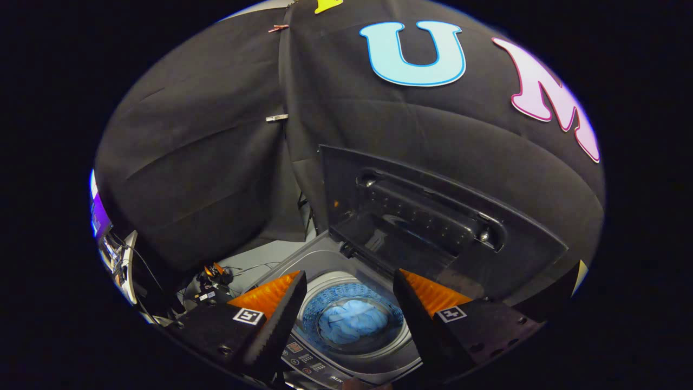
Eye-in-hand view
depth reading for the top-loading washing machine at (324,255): 14.5 inches
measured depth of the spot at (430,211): 6.4 inches
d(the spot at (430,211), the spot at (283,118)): 32.3 inches
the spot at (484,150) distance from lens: 13.1 inches
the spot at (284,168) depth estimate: 34.3 inches
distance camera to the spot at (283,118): 28.0 inches
